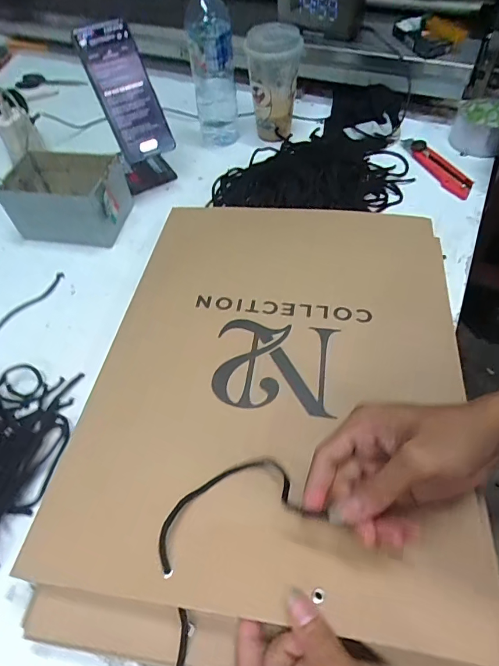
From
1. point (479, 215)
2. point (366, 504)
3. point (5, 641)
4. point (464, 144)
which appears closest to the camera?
point (366, 504)

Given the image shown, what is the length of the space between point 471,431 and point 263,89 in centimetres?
58.6

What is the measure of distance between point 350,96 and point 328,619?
80.3cm

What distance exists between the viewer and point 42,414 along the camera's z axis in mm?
428

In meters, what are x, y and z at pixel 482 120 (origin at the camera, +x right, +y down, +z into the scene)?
(0.381, -0.347, 0.676)

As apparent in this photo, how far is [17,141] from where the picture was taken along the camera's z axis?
613 millimetres

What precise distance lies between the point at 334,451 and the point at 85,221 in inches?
16.81

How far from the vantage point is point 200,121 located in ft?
2.353

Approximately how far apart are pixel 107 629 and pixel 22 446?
0.192 meters

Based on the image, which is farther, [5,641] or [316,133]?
[316,133]

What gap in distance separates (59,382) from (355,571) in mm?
343

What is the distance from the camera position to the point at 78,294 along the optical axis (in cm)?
53.0

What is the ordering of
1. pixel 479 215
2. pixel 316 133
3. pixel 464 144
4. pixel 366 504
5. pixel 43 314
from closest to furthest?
pixel 366 504, pixel 43 314, pixel 479 215, pixel 464 144, pixel 316 133

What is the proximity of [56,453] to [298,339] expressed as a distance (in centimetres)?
26.3

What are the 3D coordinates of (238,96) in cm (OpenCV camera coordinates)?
(-1.8, -39.0, 68.4)

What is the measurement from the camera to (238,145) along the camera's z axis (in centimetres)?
70.0

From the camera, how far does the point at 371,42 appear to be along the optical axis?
0.706 metres

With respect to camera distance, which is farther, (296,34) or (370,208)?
(296,34)

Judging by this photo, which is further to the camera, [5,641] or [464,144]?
[464,144]

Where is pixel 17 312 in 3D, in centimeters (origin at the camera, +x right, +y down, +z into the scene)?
(-29.1, -2.5, 51.8)

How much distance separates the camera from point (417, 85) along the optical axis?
69.1cm

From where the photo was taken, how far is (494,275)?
35.88 inches

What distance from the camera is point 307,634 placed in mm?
248
